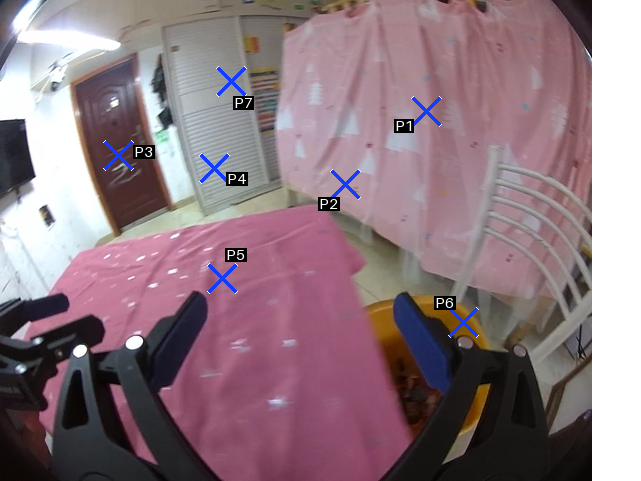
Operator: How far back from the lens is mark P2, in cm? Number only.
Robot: 130.3
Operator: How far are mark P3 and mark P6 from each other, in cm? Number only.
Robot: 299.0
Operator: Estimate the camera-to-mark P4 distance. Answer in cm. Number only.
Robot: 203.8
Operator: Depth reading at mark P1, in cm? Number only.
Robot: 75.8
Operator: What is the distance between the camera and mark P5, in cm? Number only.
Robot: 24.7
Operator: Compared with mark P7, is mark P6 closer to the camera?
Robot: Yes.
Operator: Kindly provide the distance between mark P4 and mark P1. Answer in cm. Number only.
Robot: 187.3
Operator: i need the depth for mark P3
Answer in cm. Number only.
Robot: 186.9
